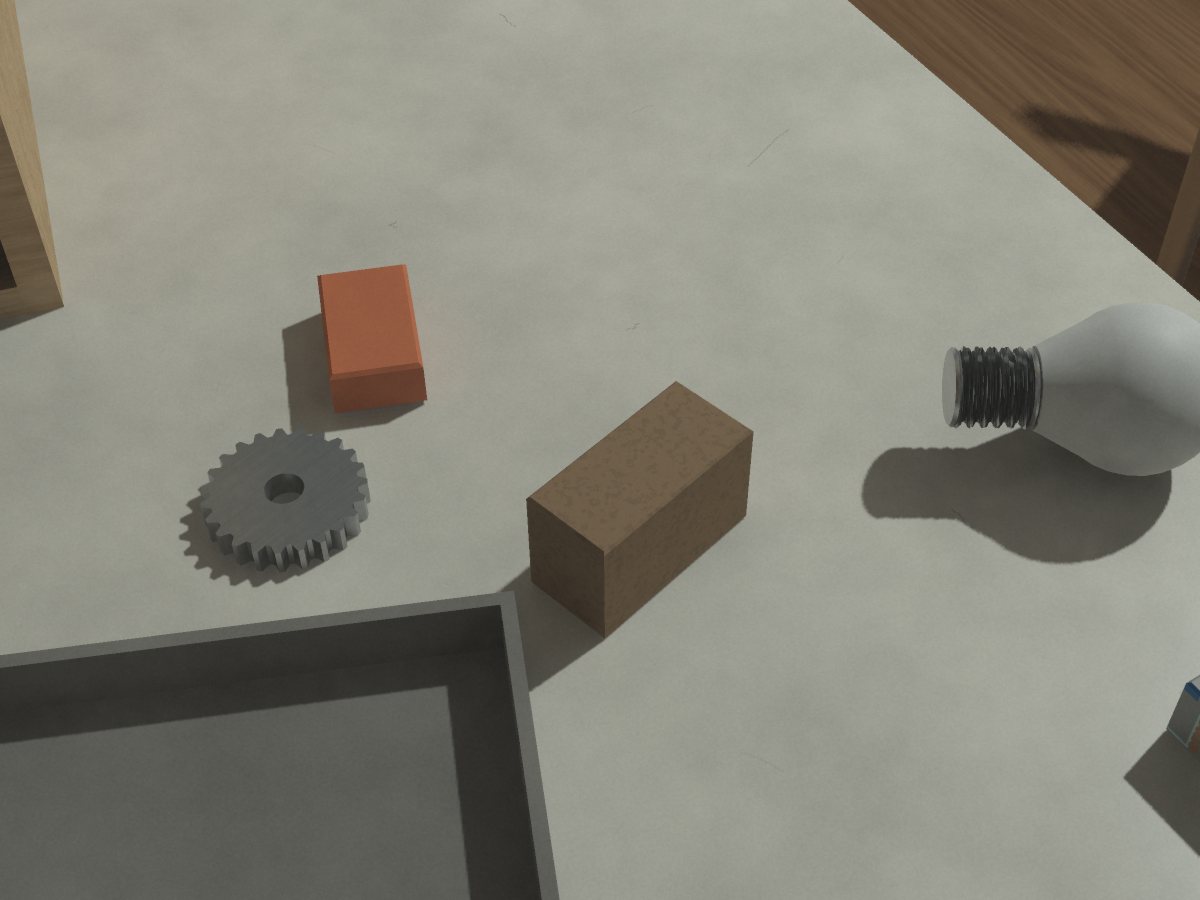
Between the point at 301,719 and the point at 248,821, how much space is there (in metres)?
0.034

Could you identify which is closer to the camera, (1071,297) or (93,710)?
(93,710)

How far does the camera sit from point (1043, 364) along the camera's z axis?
51.1 cm

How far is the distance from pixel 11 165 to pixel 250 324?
0.093m

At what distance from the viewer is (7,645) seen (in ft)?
1.617

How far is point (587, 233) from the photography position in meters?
0.613

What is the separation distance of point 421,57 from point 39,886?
1.235 ft

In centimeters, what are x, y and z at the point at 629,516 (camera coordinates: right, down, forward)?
(0.8, 1.9, 47.2)

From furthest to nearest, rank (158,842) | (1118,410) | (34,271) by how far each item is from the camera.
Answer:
(34,271) > (1118,410) > (158,842)

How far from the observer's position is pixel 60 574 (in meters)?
0.510

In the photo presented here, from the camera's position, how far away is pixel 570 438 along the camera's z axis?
54.6 centimetres

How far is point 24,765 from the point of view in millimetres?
462

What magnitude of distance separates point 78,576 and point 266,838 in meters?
0.114

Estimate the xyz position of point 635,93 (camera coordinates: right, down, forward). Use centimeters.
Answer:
(1.4, -14.1, 66.9)

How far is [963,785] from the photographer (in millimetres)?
459

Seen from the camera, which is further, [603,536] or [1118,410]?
[1118,410]

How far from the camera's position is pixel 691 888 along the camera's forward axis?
439 millimetres
